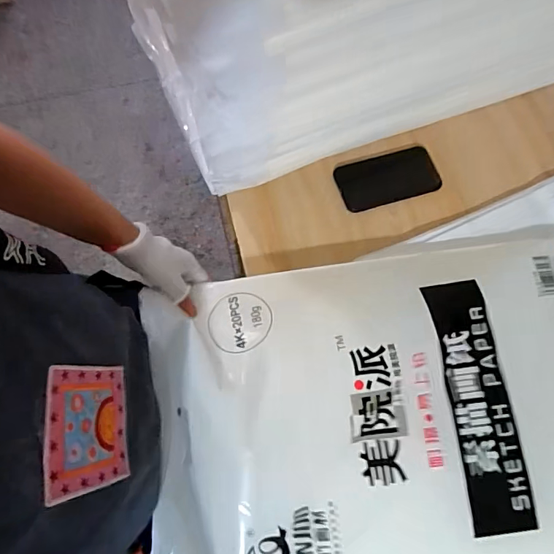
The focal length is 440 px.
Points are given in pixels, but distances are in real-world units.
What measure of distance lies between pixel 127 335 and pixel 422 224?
1.494 ft

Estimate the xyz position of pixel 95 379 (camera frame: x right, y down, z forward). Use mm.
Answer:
(-132, 73, 306)

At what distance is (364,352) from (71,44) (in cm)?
178.9

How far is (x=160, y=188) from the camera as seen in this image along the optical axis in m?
1.553

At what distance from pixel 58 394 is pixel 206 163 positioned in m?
0.350

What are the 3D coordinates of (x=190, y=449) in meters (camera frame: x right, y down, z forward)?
(-0.096, 0.187, 0.467)

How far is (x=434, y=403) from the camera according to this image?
1.682 feet

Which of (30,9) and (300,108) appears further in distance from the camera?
(30,9)

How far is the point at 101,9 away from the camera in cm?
171.1

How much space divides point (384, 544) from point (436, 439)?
12.6cm

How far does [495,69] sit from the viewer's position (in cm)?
60.5

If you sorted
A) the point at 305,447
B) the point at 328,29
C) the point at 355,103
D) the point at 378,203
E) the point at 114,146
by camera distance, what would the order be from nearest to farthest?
the point at 328,29 < the point at 305,447 < the point at 355,103 < the point at 378,203 < the point at 114,146

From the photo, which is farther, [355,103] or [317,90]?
[355,103]

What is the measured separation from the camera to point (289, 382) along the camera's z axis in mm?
493

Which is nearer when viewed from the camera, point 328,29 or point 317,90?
point 328,29

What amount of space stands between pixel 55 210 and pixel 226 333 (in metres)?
0.239

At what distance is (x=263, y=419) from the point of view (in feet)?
1.586

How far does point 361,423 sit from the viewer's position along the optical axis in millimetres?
495

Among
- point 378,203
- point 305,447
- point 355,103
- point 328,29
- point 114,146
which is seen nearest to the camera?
point 328,29

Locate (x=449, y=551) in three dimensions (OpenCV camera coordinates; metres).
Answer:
(0.182, 0.294, 0.485)

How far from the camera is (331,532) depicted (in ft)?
1.580

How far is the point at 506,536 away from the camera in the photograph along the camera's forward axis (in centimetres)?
49.8

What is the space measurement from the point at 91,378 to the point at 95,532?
100 mm
